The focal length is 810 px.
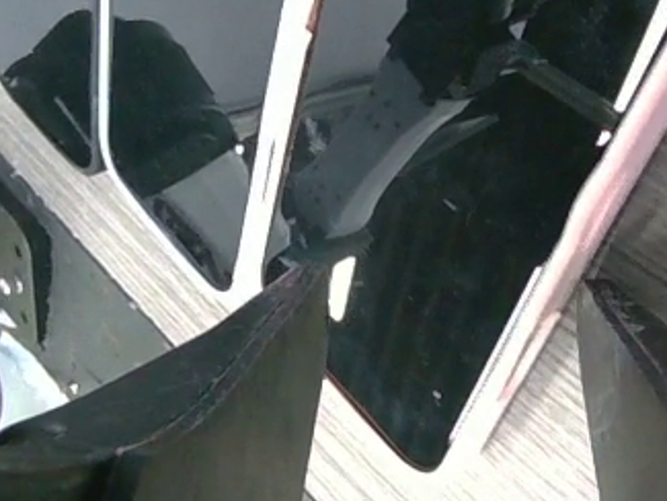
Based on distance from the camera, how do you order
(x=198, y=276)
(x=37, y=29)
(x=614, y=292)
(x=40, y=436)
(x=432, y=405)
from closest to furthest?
1. (x=40, y=436)
2. (x=614, y=292)
3. (x=432, y=405)
4. (x=198, y=276)
5. (x=37, y=29)

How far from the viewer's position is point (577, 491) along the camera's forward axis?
0.167 m

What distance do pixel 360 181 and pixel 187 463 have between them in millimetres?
92

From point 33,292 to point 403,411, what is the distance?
0.766 ft

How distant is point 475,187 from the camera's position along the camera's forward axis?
5.61 inches

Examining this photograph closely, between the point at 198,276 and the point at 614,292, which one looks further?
the point at 198,276

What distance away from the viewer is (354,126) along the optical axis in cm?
16.2

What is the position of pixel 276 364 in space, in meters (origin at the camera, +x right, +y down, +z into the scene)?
(-0.008, 0.016, 0.117)

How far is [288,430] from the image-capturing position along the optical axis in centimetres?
12.5

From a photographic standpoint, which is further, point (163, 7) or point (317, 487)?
point (317, 487)

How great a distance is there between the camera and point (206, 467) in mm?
89

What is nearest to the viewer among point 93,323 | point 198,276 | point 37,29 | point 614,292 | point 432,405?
point 614,292

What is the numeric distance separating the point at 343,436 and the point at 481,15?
139mm

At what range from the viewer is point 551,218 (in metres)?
0.131

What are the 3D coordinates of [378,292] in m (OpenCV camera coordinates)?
(0.010, 0.009, 0.176)

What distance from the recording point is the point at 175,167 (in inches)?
8.90

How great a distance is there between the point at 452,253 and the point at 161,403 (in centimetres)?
7.7

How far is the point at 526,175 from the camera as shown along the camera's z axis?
13.2cm

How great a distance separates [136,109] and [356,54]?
9.7 cm

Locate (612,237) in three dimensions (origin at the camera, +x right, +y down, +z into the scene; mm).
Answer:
(49, -2, 136)

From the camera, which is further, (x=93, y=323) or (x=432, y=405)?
(x=93, y=323)

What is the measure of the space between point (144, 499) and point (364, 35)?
0.101 metres

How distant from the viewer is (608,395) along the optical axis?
0.381ft
